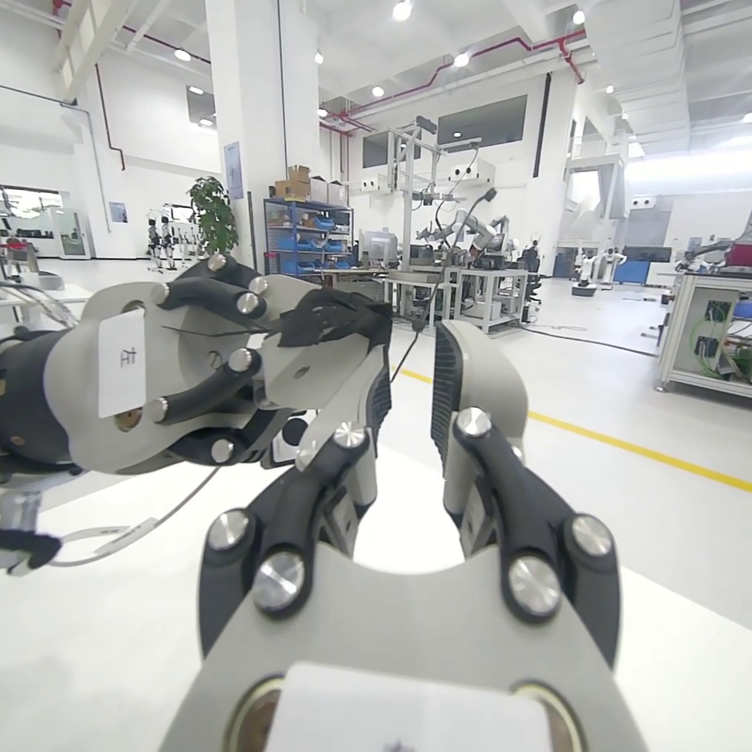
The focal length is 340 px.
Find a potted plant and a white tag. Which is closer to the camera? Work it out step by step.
Potted plant: pixel (209, 196), depth ≈ 451.0 cm
White tag: pixel (336, 717), depth ≈ 4.3 cm
Compare the depths: 4.3 < 451.0
Closer to the camera: white tag
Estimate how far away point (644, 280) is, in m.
5.951
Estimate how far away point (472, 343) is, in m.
0.110
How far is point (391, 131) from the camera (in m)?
3.896
